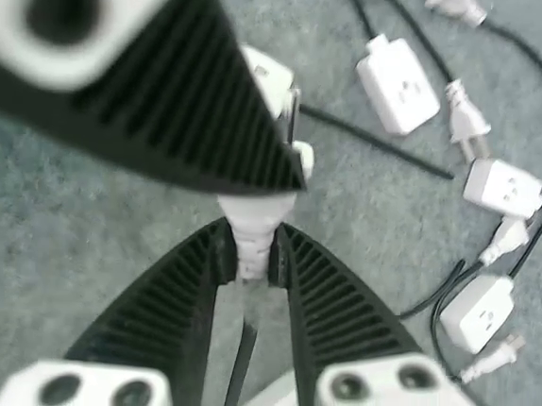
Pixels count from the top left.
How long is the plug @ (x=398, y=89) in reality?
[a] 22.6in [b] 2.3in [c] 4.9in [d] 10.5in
[b] 2.3in
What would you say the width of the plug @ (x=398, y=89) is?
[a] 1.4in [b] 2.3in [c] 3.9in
[a] 1.4in
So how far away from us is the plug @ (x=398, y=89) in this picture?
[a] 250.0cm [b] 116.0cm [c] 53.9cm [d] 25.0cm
[d] 25.0cm
